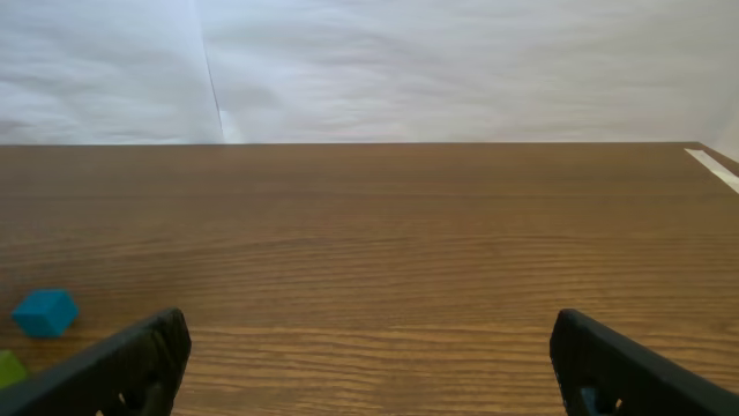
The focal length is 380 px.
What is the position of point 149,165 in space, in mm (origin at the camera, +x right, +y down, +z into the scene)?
(-329, -70, 567)

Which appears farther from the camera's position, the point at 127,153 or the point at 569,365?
the point at 127,153

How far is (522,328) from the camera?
310 millimetres

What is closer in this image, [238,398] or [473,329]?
[238,398]

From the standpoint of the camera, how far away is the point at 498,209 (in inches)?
18.22

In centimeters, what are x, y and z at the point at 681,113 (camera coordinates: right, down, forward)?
(51.1, -16.0, 61.1)

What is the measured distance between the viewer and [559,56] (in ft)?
1.83

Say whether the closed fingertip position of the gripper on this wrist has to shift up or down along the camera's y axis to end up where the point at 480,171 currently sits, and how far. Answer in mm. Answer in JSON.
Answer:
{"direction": "up", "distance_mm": 89}

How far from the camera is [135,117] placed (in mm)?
611

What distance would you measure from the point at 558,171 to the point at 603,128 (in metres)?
0.16

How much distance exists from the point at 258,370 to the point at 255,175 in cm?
32.3

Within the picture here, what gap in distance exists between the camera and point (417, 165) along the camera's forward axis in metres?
0.56

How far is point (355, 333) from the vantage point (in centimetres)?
30.7

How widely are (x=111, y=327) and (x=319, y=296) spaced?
17.4 cm

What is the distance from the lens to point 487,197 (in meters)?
0.49

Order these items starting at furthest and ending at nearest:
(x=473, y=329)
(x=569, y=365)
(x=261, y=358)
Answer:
1. (x=473, y=329)
2. (x=261, y=358)
3. (x=569, y=365)

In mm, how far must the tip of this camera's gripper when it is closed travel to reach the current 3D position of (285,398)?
197

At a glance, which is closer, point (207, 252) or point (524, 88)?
point (207, 252)

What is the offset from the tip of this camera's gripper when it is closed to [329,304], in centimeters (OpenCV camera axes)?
(-3.4, 5.1, 23.5)

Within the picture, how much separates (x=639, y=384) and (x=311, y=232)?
0.38m

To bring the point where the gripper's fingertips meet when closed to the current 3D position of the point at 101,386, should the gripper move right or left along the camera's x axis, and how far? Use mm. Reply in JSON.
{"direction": "left", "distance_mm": 51}

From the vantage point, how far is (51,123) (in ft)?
2.02

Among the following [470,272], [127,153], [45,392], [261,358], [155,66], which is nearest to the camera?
[45,392]

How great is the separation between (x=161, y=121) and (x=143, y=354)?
2.073ft

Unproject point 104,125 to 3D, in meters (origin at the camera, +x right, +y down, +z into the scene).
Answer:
(-0.434, -0.143, 0.619)

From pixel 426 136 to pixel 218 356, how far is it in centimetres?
46.6

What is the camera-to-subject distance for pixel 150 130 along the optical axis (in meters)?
0.62
